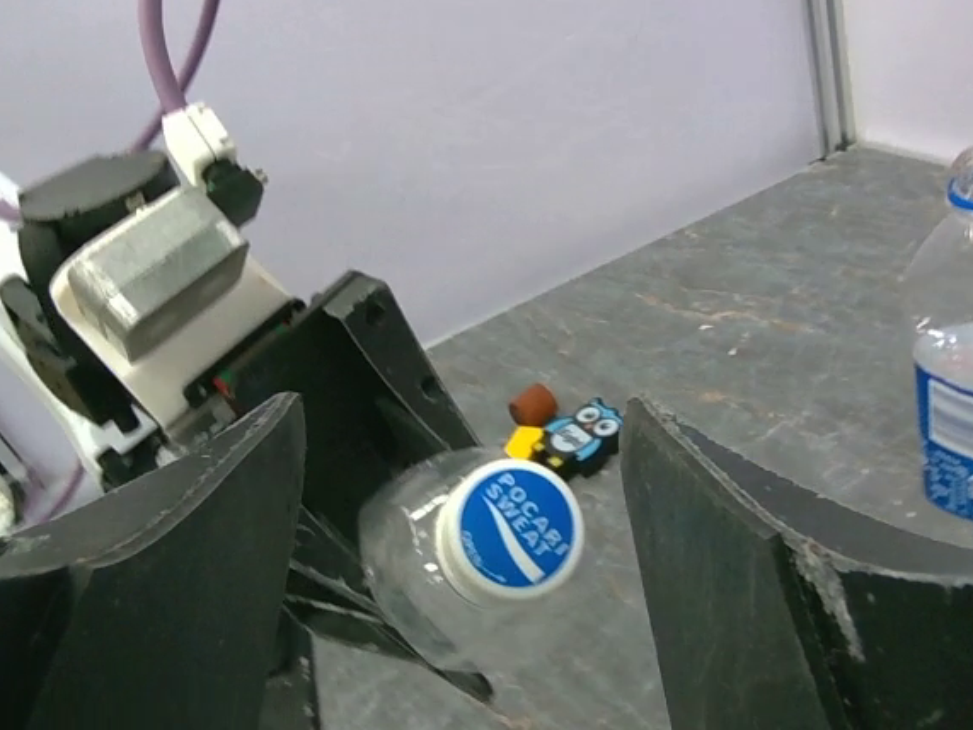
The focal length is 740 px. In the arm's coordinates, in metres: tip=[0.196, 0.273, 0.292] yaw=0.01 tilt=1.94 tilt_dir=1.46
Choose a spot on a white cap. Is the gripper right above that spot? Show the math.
White cap: at (512, 521)
Going straight down, the gripper lands at: (488, 470)
Error right in the picture ≈ 0.003 m
Error up in the picture ≈ -0.008 m
Picture right, in the arm's axes = (cos(yaw), sin(yaw)) = (cos(0.01), sin(0.01)) = (1.000, 0.010)
Picture up, in the arm's axes = (-sin(yaw), cos(yaw)) = (-0.010, 1.000)
Move = error right · picture right + error up · picture up = 0.003 · (1.000, 0.010) + (-0.008) · (-0.010, 1.000) = (0.003, -0.008) m
New position = tip + move = (0.196, 0.273) + (0.003, -0.008) = (0.199, 0.265) m
Length of the move = √(0.003² + (-0.008)²) = 0.009 m
Lined up (within 0.02 m)? 0.009 < 0.02, so yes
